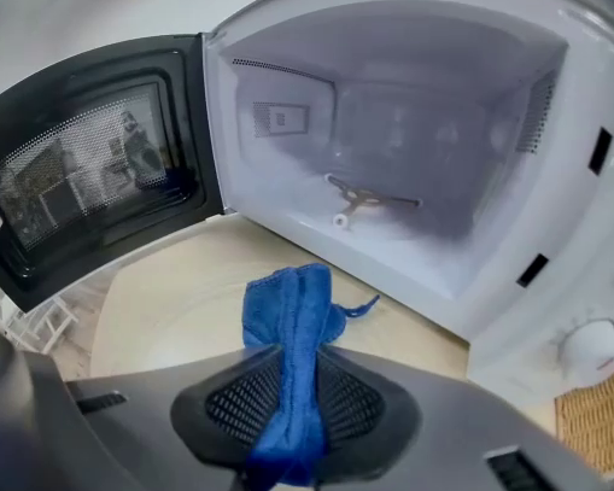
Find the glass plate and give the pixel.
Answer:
(168, 322)

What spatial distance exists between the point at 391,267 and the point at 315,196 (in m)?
0.165

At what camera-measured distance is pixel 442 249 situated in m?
0.173

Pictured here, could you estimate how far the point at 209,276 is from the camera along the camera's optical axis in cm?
17.7

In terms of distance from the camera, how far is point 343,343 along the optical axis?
0.134m

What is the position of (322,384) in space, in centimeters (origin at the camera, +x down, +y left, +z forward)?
(8.1, -1.0, 9.0)

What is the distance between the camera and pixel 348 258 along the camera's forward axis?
16.7 cm

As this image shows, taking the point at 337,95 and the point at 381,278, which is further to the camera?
the point at 337,95

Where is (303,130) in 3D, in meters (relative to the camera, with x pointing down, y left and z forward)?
(-0.220, 0.005, 0.321)

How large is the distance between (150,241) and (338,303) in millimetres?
248

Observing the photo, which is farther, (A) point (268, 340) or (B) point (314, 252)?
(B) point (314, 252)

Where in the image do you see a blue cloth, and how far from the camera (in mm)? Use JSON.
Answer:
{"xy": [292, 315], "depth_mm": 106}

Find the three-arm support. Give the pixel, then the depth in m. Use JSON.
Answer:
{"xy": [363, 199], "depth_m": 0.250}

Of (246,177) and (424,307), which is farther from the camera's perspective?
(246,177)

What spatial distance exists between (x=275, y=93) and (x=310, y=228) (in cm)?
23.4

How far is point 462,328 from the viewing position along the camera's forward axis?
113 millimetres

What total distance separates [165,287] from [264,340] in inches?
5.33

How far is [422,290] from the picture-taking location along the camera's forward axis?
129 mm

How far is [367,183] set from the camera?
0.308m

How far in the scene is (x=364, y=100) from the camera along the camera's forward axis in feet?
0.971
